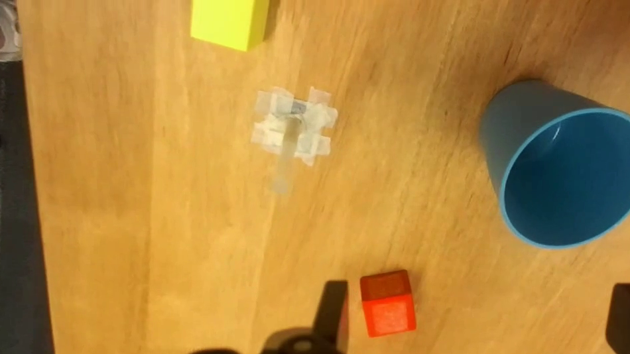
What's the depth of the red block at pixel (384, 287) in this frame? 13.9 inches.
What width must the gripper clear to close on the red block at pixel (384, 287)? 1.4 inches.
I need the actual distance from the red block at pixel (384, 287) to the yellow block at pixel (228, 20), not the on-screen one. 7.8 inches.
Camera-to-yellow block at pixel (228, 20) range? 9.2 inches.
Need depth of the blue cup from the camera. 11.9 inches.
